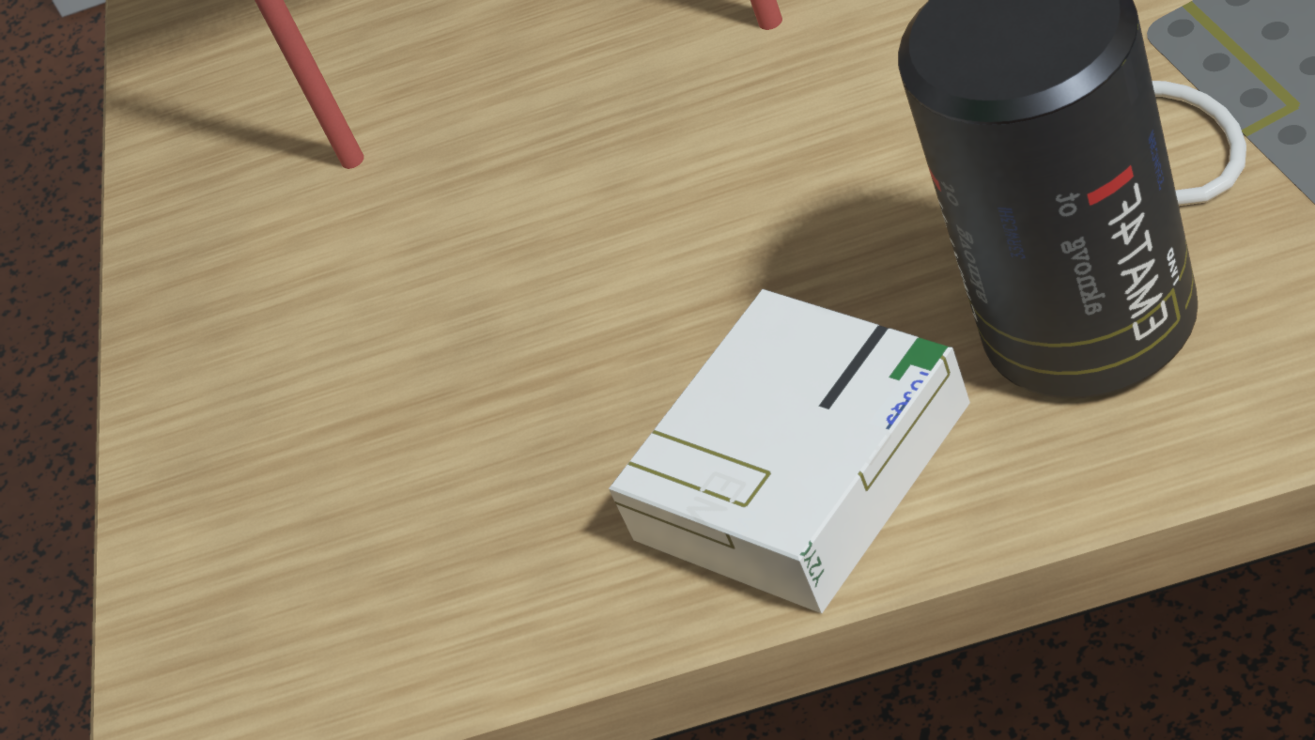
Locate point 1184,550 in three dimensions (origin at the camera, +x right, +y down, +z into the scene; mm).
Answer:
(151, 52, 748)

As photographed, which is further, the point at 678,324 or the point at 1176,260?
the point at 678,324

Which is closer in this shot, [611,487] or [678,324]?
[611,487]

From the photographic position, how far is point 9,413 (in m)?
2.37

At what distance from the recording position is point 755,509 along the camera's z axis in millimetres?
750

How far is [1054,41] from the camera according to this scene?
702mm

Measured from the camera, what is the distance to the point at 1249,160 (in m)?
0.82

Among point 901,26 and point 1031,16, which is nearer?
point 1031,16

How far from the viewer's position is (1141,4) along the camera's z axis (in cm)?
88.5

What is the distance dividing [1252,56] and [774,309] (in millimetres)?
185

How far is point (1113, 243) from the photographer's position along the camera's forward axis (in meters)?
0.73

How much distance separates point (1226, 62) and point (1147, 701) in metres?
1.03

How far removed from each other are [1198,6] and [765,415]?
22.5 centimetres

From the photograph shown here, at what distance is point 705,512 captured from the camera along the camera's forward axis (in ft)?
2.48

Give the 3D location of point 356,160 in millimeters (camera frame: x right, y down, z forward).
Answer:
(-109, -76, 949)

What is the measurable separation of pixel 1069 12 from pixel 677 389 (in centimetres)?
19.1

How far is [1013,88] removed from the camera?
0.69 metres
